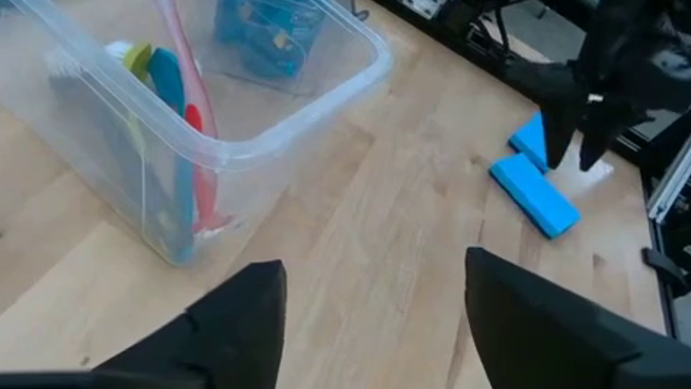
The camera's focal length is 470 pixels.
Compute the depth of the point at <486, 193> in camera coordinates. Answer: Maybe 53.0 cm.
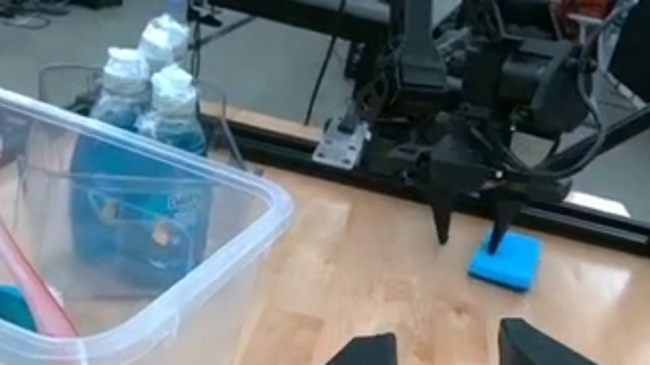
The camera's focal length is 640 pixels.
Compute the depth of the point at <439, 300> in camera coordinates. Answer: Maybe 56.9 cm.
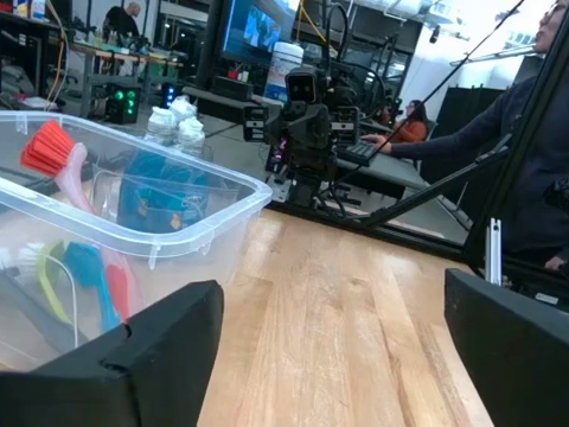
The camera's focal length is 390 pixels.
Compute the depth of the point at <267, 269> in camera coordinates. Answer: Maybe 52.3 cm.
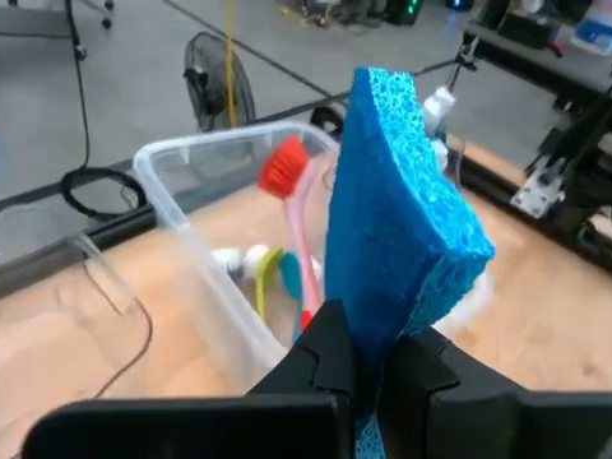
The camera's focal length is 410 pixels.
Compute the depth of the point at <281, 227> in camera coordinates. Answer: Maybe 52.0 cm.
